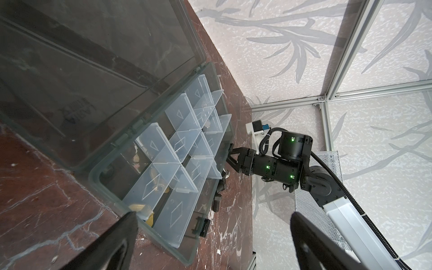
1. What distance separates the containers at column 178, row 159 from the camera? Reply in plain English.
I'd say 20.0 centimetres.
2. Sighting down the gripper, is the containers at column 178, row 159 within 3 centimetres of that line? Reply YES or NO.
NO
